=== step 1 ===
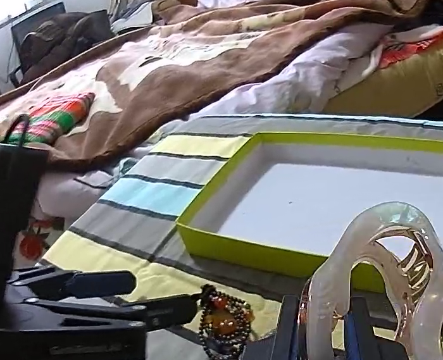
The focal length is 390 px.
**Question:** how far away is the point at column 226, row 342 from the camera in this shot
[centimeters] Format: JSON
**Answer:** {"value_cm": 24.3}

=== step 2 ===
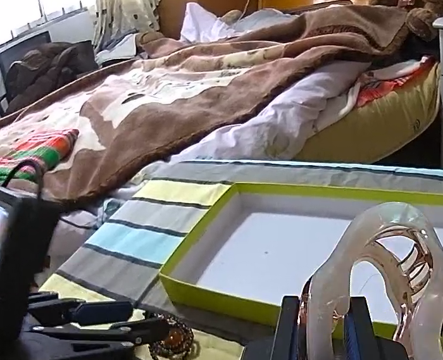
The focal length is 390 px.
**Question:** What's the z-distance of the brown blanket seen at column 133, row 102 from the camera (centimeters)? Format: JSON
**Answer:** {"value_cm": 111.3}

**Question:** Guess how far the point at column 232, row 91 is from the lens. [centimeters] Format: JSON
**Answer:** {"value_cm": 107.8}

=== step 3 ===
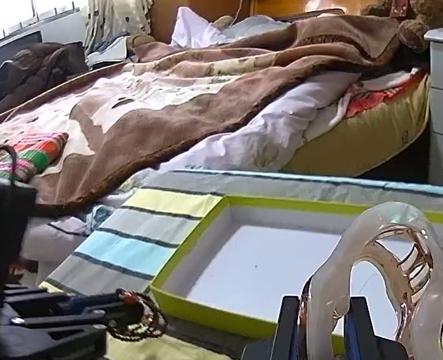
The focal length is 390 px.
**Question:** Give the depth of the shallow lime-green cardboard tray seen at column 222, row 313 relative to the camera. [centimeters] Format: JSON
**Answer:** {"value_cm": 28.7}

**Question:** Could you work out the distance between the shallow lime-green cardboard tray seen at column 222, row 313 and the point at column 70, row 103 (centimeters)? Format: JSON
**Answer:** {"value_cm": 156.2}

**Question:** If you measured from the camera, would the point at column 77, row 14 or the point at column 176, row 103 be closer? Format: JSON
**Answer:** {"value": "point at column 176, row 103"}

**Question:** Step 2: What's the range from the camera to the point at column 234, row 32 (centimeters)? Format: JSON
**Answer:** {"value_cm": 177.4}

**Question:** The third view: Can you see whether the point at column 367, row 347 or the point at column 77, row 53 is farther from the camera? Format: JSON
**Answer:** {"value": "point at column 77, row 53"}

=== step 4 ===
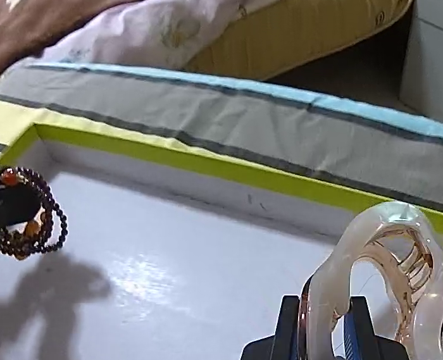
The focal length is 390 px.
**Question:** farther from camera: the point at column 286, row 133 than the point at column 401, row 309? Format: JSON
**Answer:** {"value": true}

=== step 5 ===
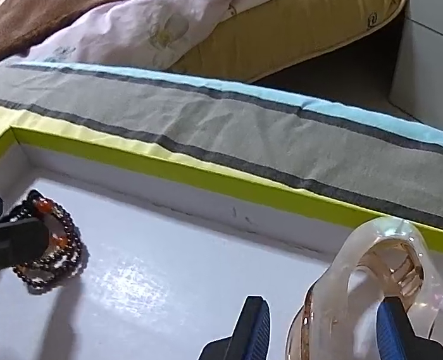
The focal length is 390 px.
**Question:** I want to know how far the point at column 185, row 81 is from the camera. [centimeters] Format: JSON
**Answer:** {"value_cm": 27.4}

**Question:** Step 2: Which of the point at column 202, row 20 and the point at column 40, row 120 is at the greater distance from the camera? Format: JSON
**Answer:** {"value": "point at column 202, row 20"}

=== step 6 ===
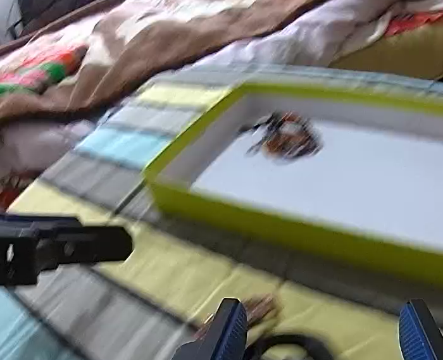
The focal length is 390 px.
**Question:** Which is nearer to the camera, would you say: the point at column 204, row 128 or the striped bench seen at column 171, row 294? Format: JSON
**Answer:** {"value": "striped bench seen at column 171, row 294"}

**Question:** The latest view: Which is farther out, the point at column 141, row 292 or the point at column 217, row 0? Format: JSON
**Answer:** {"value": "point at column 217, row 0"}

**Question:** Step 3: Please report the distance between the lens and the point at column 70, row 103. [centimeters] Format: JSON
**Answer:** {"value_cm": 162.3}

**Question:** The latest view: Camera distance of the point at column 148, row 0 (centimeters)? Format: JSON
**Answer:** {"value_cm": 158.6}

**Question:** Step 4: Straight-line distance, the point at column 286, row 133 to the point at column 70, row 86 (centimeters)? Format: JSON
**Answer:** {"value_cm": 20.6}

